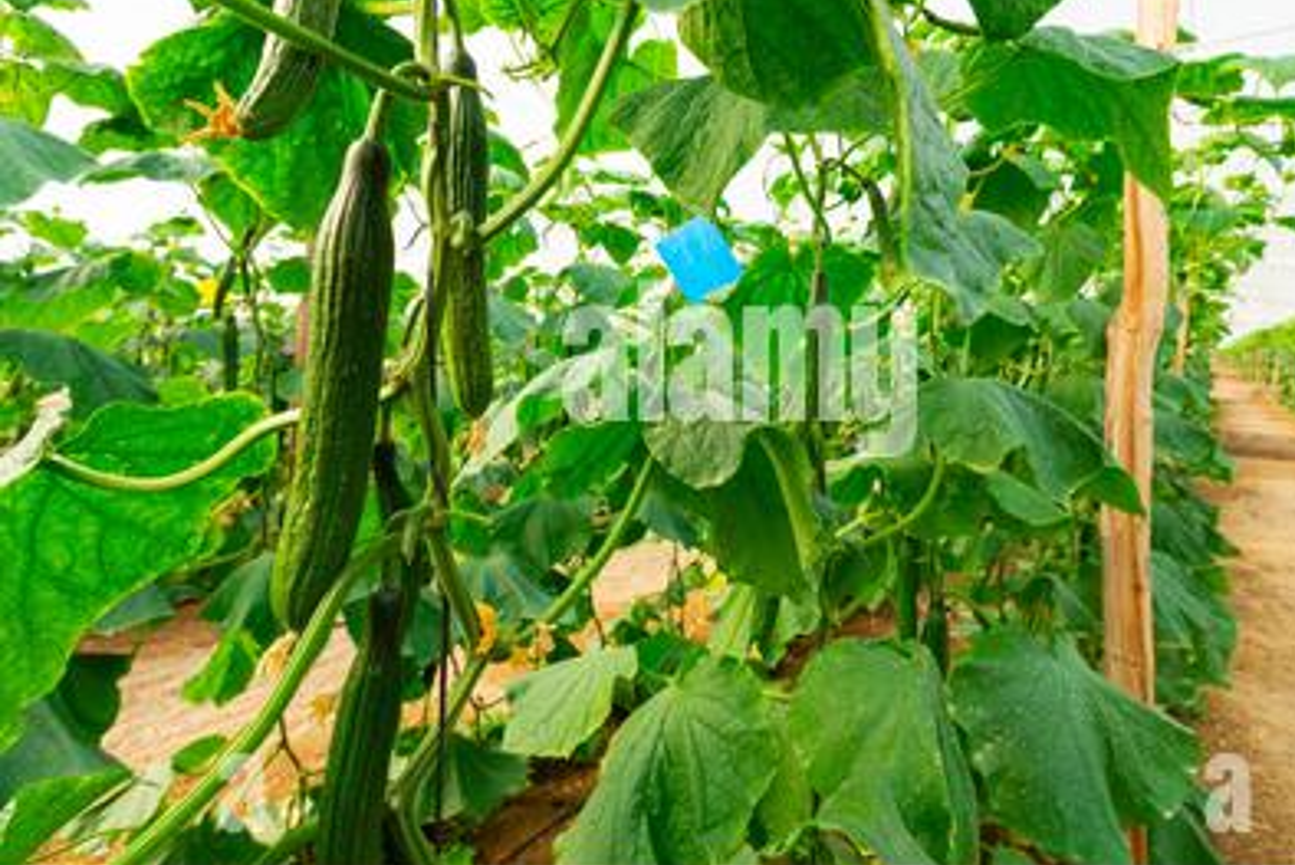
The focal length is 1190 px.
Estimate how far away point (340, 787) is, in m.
0.655
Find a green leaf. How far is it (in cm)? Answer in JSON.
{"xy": [304, 143], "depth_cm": 81.3}
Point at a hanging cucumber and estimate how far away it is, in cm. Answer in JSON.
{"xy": [336, 379], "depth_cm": 59.7}
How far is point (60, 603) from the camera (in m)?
0.622
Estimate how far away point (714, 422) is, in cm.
82.8
